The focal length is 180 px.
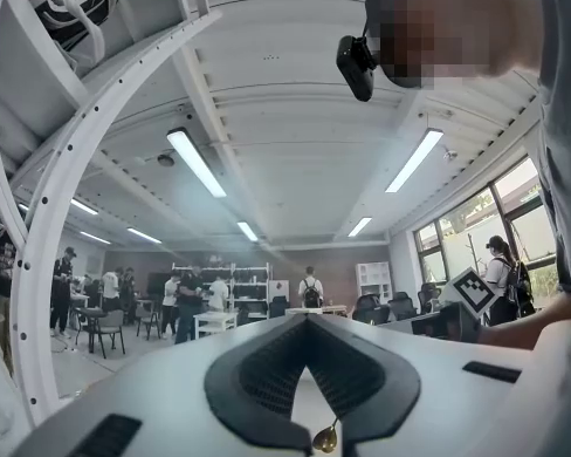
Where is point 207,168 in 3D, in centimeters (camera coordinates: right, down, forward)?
(-89.8, -68.2, 188.9)

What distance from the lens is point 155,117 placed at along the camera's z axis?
1.51 m

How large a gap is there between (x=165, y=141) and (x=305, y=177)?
6.622 ft

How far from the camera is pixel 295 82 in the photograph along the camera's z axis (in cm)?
130.0

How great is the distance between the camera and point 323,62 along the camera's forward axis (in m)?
1.10

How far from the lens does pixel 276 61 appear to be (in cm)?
111.6

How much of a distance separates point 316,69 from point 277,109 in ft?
1.80

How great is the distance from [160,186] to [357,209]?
12.876 feet

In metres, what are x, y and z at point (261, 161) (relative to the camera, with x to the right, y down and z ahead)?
(-0.338, -0.921, 2.322)

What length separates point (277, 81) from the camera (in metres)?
1.29

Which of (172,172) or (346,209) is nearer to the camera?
(172,172)

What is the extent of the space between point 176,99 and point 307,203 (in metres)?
2.67

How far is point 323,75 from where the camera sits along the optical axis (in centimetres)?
121.4

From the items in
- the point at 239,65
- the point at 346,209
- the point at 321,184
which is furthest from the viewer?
the point at 346,209

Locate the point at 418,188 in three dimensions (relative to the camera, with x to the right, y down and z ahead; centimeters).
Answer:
(255.0, -77.8, 280.6)

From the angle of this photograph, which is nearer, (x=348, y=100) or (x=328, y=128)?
(x=348, y=100)

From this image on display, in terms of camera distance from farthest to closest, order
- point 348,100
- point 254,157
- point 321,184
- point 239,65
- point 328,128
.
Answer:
point 321,184, point 254,157, point 328,128, point 348,100, point 239,65

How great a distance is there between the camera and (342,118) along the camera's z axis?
1651 millimetres

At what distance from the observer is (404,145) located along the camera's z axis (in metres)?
1.91

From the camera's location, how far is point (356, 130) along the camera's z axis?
5.843 feet

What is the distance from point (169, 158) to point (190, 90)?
0.79m

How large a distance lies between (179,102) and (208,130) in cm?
43.7

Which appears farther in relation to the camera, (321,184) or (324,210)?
(324,210)
